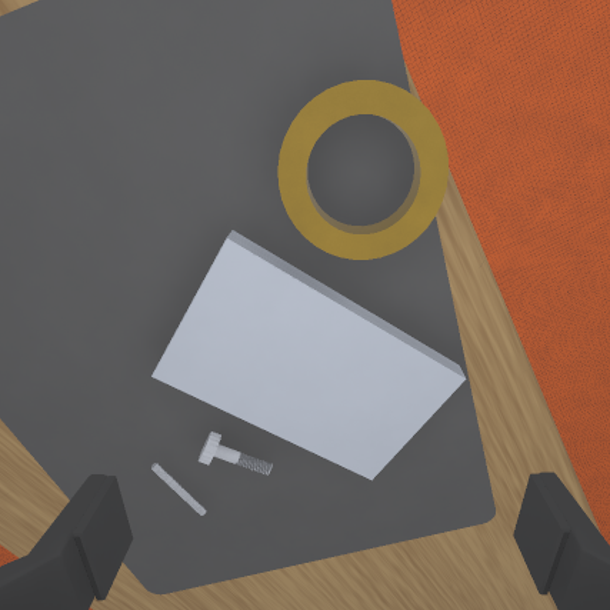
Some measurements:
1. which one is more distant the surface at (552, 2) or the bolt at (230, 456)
The surface at (552, 2)
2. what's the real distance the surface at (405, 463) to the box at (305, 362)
About 16.7 cm
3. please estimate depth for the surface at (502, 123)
About 88.1 cm
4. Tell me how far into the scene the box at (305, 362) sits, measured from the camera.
About 35.4 cm
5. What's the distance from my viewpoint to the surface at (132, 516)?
About 47.0 cm
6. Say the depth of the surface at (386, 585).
About 50.8 cm
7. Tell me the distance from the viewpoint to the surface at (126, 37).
About 29.1 cm
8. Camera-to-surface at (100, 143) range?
About 31.7 cm
